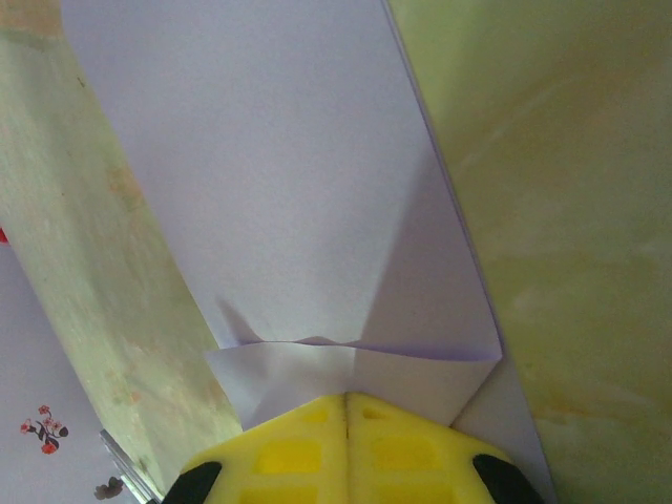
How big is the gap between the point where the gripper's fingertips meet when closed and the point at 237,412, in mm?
61

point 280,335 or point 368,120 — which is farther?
point 280,335

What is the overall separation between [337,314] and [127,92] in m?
0.087

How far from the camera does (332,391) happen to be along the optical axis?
9.7cm

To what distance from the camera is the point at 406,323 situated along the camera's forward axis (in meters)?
0.072

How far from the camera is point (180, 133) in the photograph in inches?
4.00

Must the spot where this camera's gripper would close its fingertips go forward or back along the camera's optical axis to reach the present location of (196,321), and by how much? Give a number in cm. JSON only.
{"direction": "forward", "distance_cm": 5.1}

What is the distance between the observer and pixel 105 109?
0.424 ft

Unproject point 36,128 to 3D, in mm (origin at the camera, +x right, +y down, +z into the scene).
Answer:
(-149, -61, 199)

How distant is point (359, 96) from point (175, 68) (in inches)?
2.12

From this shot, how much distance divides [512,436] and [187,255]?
102mm

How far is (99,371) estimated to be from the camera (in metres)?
0.365

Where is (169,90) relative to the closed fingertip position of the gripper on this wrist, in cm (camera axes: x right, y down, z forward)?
(-4.2, -7.5, 0.4)

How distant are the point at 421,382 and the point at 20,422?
0.684 meters

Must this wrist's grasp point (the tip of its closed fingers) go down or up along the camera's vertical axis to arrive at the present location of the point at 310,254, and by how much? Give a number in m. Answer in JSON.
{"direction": "up", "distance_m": 0.036}

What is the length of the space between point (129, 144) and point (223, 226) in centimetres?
5.0

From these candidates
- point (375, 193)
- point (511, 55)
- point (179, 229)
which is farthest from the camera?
point (179, 229)

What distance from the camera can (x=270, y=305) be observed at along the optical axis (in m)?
0.102

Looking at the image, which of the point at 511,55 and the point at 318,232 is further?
the point at 318,232

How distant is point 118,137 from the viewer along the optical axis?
0.430 ft

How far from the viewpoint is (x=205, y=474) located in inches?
2.38

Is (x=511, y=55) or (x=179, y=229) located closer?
(x=511, y=55)

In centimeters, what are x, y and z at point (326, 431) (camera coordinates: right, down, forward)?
(-0.2, 3.2, 7.3)

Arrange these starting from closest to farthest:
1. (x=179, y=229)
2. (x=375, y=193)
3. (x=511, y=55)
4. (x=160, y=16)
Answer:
(x=511, y=55), (x=375, y=193), (x=160, y=16), (x=179, y=229)

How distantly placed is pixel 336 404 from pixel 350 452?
0.018 metres

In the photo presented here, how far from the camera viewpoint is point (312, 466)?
0.232 ft

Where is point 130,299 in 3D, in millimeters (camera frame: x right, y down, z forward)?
(-100, 23, 196)
